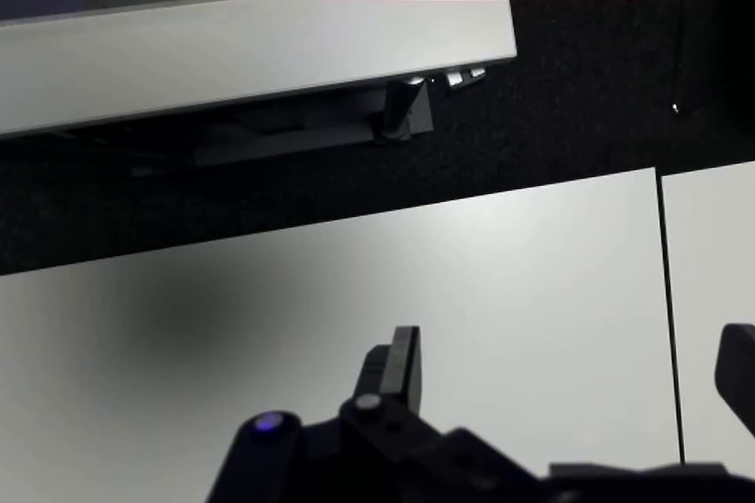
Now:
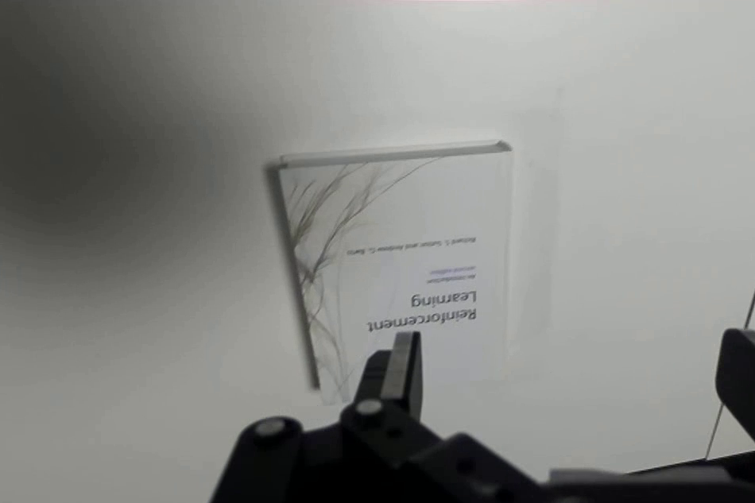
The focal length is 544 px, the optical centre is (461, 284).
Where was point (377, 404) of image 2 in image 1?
on the gripper
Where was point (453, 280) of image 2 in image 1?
out of view
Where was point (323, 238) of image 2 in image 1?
out of view
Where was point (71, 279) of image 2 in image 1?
out of view
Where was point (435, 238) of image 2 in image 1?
out of view
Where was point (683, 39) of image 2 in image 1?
[538, 382]
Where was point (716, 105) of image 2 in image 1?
[586, 423]
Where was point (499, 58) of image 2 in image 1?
hidden
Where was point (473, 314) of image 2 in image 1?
out of view
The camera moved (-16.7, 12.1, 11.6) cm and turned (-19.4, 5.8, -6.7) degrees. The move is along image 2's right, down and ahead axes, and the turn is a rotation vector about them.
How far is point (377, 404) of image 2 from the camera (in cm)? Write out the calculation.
In image 1: it moves with the camera, so can't triangulate
Depth ≈ 11.2 cm
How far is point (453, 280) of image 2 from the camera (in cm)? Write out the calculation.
In image 1: out of view, so can't triangulate
Depth ≈ 48.1 cm
